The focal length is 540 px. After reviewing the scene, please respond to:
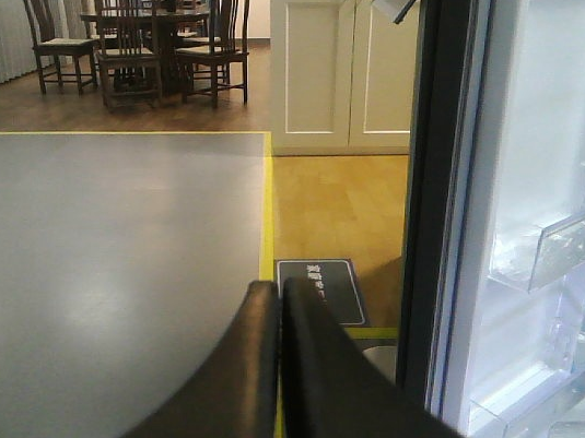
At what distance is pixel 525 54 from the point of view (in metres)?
0.62

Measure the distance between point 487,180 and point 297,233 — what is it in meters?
1.79

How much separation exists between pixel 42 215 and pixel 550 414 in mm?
2321

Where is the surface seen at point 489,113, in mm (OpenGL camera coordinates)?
(215, 116, -594)

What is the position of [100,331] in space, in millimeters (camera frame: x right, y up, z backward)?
(-612, -357, -1734)

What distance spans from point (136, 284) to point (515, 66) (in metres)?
1.69

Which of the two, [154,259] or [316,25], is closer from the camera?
[154,259]

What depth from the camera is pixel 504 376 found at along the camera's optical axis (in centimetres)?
85.2

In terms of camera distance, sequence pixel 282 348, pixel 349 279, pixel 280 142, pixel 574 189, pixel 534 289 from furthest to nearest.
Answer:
pixel 280 142 > pixel 349 279 > pixel 574 189 > pixel 534 289 > pixel 282 348

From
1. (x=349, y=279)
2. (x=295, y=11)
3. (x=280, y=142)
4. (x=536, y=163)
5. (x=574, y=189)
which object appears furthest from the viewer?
(x=280, y=142)

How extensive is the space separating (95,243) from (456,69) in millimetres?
2017

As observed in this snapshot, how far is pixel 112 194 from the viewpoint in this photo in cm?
281.5

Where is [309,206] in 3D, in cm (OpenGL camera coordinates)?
(8.6, 6.0, -268.5)

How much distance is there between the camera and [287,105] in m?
3.51

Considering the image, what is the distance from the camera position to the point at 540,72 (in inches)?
25.77

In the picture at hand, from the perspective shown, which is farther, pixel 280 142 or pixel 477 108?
pixel 280 142

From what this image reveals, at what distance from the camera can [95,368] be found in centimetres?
157.7

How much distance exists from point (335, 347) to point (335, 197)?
8.969 ft

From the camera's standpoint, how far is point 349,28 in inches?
130.35

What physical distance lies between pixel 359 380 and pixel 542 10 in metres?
0.65

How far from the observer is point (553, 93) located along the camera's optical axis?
69.0cm

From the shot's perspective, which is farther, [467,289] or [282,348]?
[467,289]

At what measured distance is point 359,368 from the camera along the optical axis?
0.279 ft
